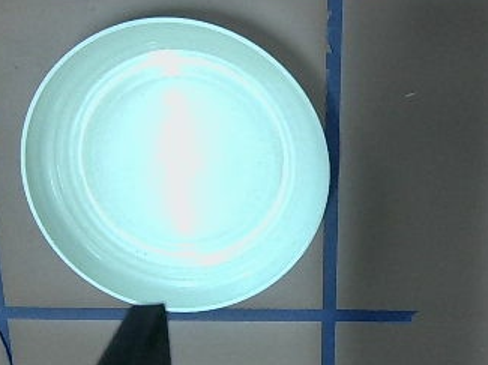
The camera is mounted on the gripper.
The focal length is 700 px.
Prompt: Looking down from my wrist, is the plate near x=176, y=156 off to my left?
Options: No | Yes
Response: Yes

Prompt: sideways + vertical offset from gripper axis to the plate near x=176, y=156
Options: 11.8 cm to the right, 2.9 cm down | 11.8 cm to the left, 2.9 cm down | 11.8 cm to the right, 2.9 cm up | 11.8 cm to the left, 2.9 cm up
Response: 11.8 cm to the left, 2.9 cm down

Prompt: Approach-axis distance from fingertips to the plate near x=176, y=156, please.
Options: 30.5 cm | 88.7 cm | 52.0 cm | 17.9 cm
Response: 30.5 cm

